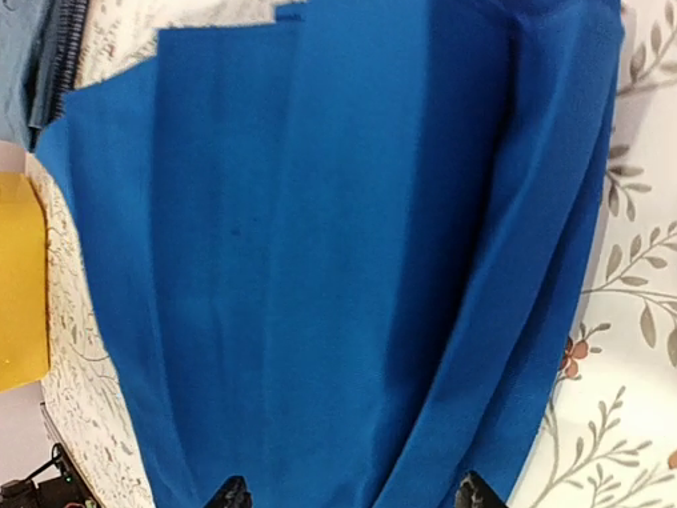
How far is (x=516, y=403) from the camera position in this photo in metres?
0.12

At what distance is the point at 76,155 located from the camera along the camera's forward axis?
21.4 centimetres

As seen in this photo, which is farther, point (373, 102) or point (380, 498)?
point (380, 498)

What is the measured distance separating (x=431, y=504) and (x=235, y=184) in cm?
12.7

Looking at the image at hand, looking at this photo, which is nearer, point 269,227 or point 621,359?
point 621,359

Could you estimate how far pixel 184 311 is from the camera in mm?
178

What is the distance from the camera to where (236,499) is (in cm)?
8.2

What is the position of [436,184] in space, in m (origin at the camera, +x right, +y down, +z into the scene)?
(0.021, -0.015, 0.095)

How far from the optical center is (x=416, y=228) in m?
0.10

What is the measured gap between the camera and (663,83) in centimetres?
9.0

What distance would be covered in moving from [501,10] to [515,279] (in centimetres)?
6.3

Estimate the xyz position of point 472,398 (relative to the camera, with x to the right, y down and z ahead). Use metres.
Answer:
(0.036, 0.038, 0.113)

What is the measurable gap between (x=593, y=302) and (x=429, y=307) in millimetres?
47

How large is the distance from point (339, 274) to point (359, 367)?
1.03 inches

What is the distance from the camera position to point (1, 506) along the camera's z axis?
43.9 centimetres

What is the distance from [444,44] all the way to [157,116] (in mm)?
120

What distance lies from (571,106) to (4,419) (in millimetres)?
939

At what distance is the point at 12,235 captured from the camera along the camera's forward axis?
443 mm

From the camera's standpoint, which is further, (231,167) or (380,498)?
(231,167)

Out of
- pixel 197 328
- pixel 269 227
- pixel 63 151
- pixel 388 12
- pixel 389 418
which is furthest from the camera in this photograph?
pixel 63 151

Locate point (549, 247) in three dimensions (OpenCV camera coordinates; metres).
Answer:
(0.050, -0.002, 0.100)

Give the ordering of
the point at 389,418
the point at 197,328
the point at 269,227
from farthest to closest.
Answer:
the point at 197,328 → the point at 269,227 → the point at 389,418

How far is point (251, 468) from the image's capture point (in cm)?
18.7
